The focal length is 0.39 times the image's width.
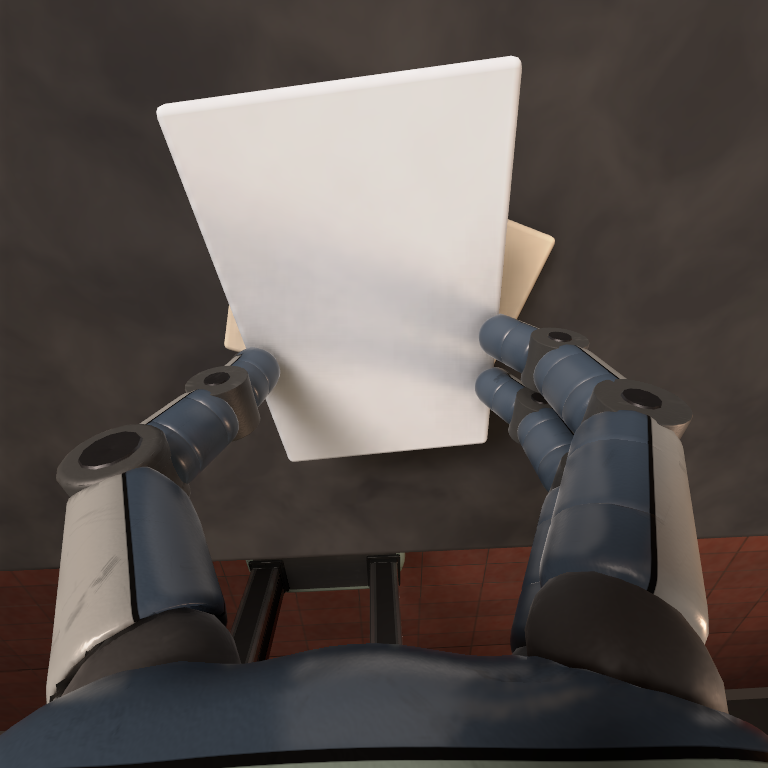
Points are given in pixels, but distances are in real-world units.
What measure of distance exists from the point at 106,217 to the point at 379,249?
132mm

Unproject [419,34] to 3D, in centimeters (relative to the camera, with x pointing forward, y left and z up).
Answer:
(12.5, -1.3, 13.3)

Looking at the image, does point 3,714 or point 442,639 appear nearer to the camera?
point 442,639

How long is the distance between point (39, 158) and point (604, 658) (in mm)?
231

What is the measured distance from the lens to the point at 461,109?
90 mm

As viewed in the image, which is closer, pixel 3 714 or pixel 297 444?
pixel 297 444

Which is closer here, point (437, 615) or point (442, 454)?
point (442, 454)

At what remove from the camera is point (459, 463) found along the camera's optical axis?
21.7 cm

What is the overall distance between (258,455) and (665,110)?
26.4 centimetres

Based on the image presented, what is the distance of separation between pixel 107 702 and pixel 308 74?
0.592ft

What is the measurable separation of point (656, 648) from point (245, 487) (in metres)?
0.225

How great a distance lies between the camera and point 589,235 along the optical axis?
0.158 m

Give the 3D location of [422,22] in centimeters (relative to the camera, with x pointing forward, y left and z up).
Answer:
(12.3, -1.4, 13.6)

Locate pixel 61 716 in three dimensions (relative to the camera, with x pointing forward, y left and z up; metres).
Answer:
(0.031, 0.031, -0.031)

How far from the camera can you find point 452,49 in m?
0.127

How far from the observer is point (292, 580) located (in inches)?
40.23

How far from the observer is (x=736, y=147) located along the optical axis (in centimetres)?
14.4

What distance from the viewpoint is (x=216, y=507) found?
0.742 feet

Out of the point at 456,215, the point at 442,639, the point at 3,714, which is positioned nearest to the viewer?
the point at 456,215

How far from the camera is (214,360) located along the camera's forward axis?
0.588 ft

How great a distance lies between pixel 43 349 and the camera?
0.173m

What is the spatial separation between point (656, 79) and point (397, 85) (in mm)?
125

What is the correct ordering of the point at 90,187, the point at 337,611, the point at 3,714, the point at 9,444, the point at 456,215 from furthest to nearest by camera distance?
the point at 3,714 > the point at 337,611 > the point at 9,444 > the point at 90,187 > the point at 456,215
